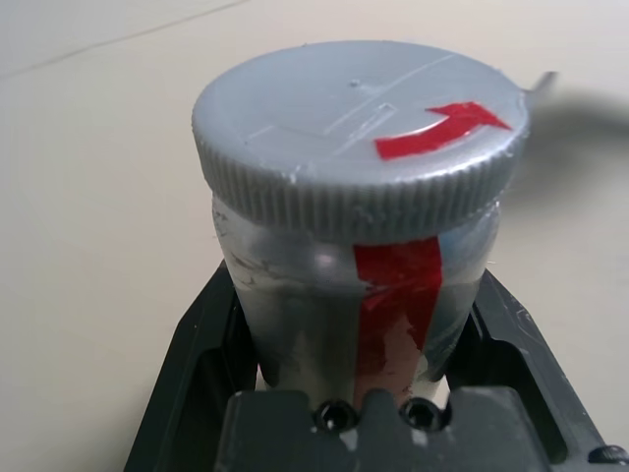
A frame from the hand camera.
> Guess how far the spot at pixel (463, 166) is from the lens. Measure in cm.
5
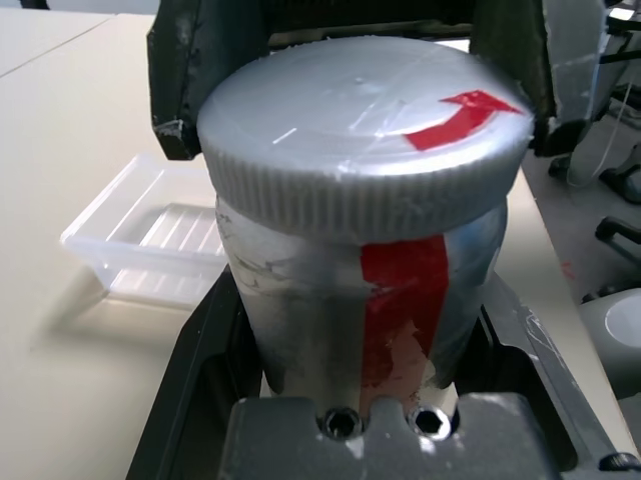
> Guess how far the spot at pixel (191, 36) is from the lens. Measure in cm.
7
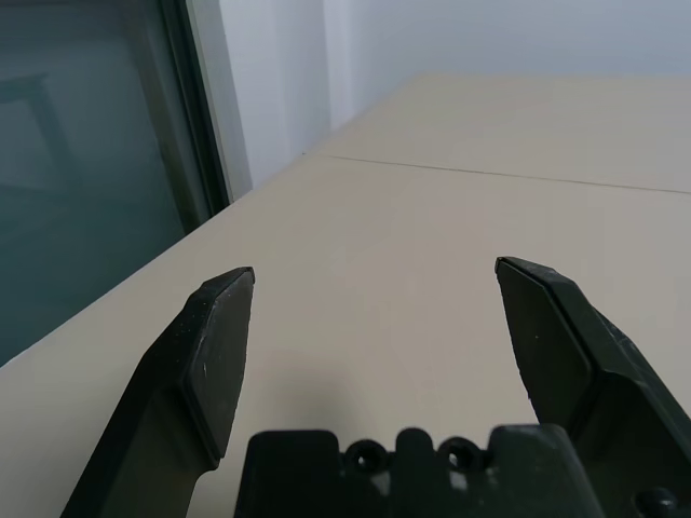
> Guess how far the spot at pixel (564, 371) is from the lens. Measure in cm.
9
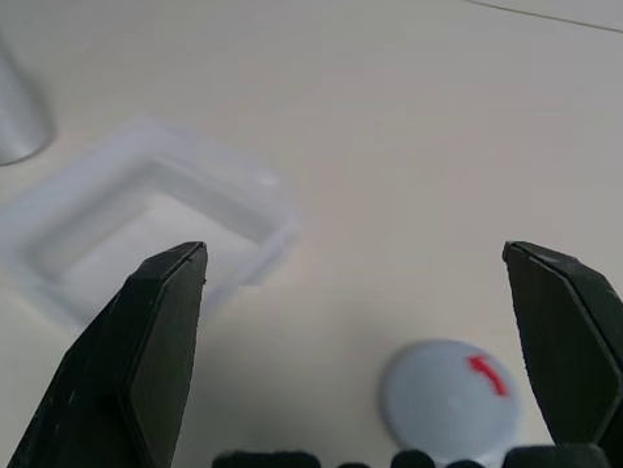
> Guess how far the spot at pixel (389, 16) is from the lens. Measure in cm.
43
